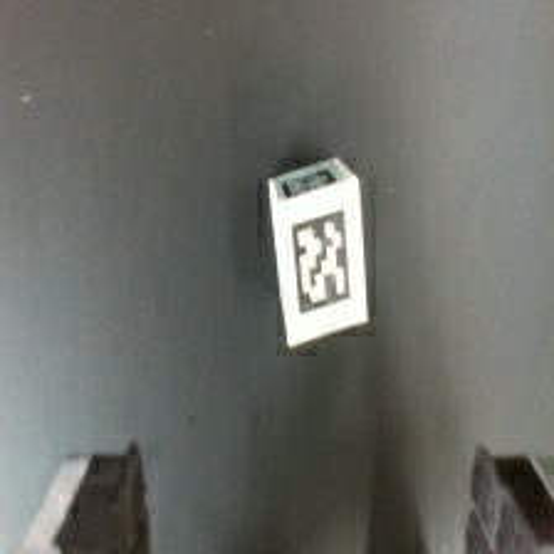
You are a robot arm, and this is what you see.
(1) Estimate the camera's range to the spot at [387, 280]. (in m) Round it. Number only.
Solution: 0.18
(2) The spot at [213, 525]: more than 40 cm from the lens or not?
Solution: no
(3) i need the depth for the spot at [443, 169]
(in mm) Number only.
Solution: 174
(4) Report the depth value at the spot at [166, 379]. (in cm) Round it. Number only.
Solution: 18
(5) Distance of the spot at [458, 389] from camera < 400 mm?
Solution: yes
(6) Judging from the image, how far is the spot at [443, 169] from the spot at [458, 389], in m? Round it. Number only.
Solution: 0.06
